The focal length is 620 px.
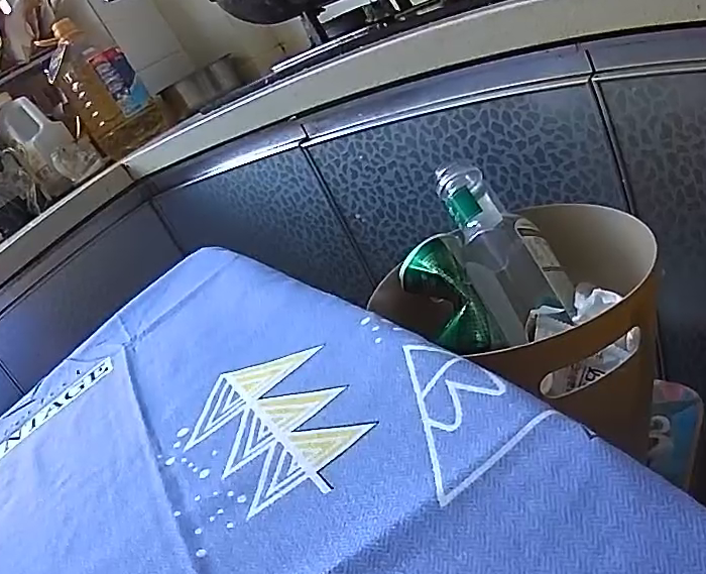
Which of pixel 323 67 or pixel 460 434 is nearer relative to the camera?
pixel 460 434

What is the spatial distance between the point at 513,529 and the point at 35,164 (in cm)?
124.6

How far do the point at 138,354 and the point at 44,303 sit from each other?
1.628ft

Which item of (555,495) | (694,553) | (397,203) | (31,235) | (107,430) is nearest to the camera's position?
(694,553)

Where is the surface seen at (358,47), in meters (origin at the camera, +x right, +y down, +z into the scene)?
(0.012, -0.279, 0.679)

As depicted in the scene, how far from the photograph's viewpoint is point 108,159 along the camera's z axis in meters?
1.200

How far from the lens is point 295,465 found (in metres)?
0.279

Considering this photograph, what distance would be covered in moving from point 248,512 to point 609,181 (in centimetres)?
46.2

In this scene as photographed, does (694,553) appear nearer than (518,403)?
Yes

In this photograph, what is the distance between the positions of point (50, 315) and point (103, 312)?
0.300ft

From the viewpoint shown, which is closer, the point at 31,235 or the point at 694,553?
the point at 694,553

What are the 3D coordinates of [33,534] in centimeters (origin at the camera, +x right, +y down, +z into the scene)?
(-20.0, 14.6, 32.6)

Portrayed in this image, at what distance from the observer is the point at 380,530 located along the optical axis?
0.223 m

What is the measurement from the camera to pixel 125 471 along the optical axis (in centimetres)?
33.9

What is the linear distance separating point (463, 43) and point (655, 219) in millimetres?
236

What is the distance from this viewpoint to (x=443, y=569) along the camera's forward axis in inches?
7.79

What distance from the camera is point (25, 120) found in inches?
46.31

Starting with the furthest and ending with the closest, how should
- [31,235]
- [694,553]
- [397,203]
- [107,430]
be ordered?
[31,235] → [397,203] → [107,430] → [694,553]

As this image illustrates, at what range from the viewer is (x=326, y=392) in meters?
0.314

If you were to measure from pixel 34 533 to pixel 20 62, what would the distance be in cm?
123.5

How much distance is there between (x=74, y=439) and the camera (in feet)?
1.347

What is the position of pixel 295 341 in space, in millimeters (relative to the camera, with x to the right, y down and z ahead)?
(-35, 33, 374)

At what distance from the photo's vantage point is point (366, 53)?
611 mm
